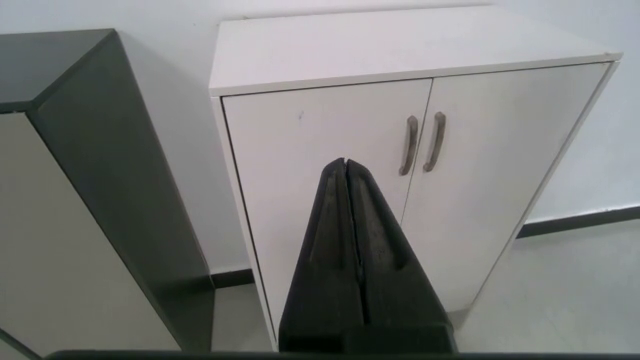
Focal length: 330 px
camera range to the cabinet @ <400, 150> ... 441 mm
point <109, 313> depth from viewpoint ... 570 mm
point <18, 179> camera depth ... 371 mm
